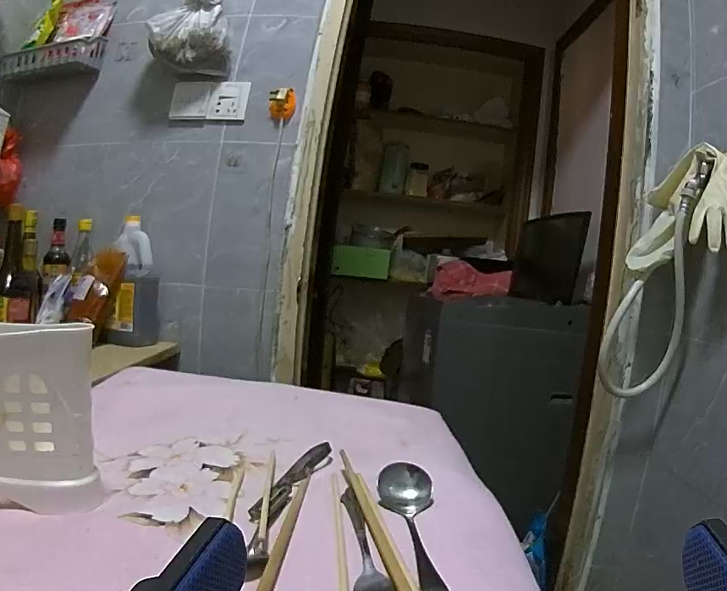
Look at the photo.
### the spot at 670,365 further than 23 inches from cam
Yes.

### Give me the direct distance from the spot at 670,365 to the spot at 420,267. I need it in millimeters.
About 1365 millimeters.

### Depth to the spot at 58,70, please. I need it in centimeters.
About 96 centimeters.

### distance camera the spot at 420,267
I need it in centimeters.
About 225 centimeters.

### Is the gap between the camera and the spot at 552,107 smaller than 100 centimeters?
No.

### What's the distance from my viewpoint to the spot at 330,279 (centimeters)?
About 225 centimeters.

